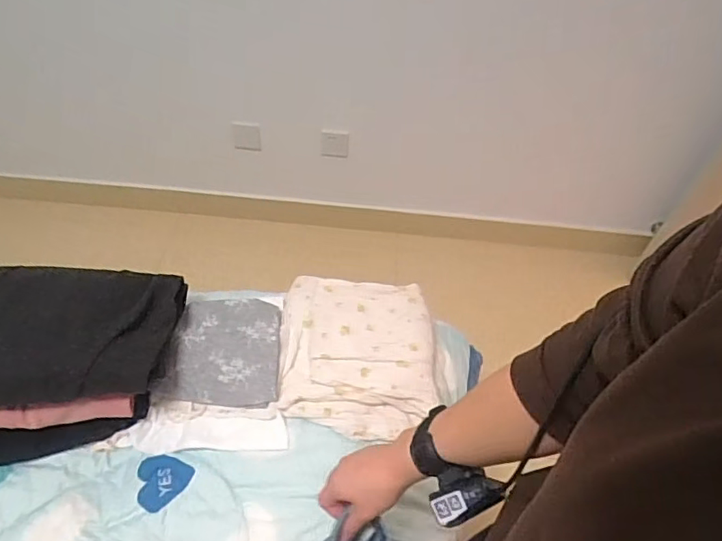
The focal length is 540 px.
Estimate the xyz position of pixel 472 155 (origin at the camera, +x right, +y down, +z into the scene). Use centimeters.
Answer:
(32.9, -34.0, 160.4)

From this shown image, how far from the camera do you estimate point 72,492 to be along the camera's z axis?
78.5 centimetres

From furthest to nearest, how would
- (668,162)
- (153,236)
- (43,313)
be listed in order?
(153,236) → (668,162) → (43,313)

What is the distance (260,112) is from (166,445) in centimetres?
107.4

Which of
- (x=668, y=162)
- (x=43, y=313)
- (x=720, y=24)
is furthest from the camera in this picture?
(x=668, y=162)

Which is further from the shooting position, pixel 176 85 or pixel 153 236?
pixel 153 236

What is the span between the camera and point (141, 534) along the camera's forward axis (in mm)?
751

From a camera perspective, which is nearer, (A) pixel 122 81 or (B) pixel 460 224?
(A) pixel 122 81

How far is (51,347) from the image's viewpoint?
0.743 meters

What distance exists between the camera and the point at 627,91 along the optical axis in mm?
1489

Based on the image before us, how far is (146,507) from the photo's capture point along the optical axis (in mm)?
776

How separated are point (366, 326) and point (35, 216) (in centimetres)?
150.8

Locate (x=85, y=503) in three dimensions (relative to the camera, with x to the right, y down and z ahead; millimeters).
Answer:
(-409, 346, 778)

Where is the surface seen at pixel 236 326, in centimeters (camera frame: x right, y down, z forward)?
(-21.1, 9.5, 89.8)

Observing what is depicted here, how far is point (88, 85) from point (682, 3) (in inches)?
61.87

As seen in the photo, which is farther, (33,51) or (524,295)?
(524,295)

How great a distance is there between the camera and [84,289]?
2.706 ft

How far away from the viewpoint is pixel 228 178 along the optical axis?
5.914 ft

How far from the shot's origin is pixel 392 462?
57.5 centimetres

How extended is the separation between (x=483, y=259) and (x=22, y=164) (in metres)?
1.613

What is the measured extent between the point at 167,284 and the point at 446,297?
1.247 m

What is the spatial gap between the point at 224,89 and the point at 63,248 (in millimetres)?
883

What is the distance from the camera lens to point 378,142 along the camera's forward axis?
1.635 m
